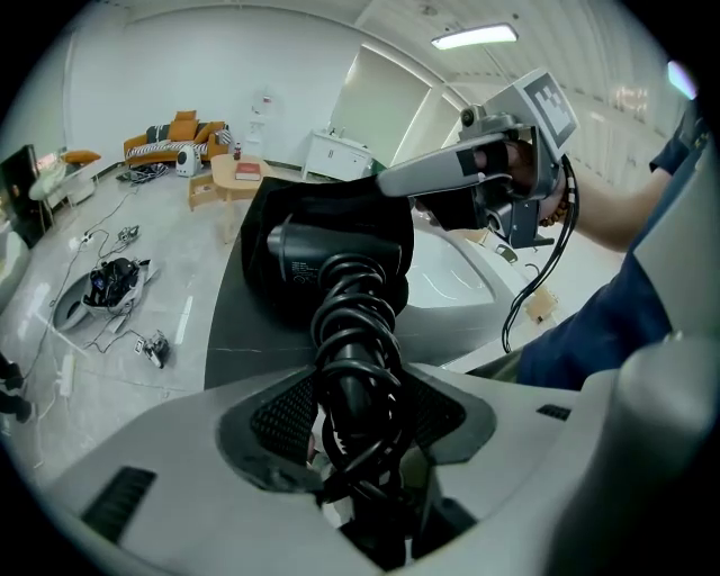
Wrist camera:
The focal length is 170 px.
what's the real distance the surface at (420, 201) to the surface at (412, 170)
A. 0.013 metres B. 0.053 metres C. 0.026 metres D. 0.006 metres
B. 0.053 metres
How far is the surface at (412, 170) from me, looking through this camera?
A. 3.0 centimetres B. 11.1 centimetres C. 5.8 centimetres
B. 11.1 centimetres
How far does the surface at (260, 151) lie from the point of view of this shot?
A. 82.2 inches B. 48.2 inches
A. 82.2 inches
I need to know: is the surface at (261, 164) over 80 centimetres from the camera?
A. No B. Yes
B. Yes
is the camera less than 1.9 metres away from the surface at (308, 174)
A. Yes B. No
B. No
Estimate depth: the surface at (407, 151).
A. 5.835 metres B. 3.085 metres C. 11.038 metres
B. 3.085 metres
